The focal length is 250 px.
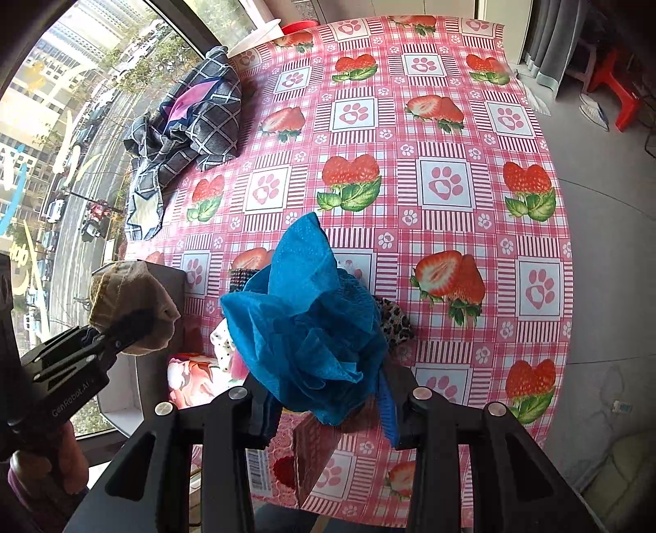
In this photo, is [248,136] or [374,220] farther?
[248,136]

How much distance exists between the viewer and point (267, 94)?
1.248 ft

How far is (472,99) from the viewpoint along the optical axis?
0.890 ft

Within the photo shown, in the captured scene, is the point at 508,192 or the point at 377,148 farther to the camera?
the point at 377,148

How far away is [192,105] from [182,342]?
41.4cm

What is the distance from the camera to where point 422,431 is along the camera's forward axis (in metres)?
0.06

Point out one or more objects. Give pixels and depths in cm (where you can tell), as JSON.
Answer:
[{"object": "crumpled blue non-woven cloth", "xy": [304, 324], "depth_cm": 8.0}, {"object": "red stool", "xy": [619, 94]}]

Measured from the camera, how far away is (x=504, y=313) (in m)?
0.24

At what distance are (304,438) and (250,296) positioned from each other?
0.13 metres

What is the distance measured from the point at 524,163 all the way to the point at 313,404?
0.37 meters

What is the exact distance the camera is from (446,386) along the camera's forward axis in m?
0.25

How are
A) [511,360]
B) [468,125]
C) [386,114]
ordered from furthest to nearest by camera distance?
[386,114], [468,125], [511,360]

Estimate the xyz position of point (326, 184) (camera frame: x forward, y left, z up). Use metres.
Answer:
(0.318, 0.005, 0.126)

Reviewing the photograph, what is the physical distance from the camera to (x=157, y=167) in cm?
36.6

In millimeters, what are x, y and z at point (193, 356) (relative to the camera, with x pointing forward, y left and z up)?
(305, 192, -108)

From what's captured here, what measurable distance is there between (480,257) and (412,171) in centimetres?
13.6

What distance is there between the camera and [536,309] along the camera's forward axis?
224 millimetres

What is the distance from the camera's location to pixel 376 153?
305 mm
